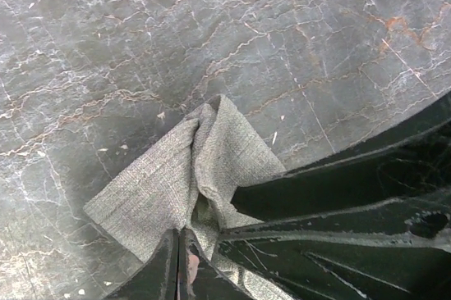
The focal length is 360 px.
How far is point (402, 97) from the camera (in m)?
0.233
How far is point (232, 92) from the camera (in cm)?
20.0
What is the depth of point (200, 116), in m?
0.174
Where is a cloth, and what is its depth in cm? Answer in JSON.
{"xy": [169, 193], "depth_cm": 15.7}
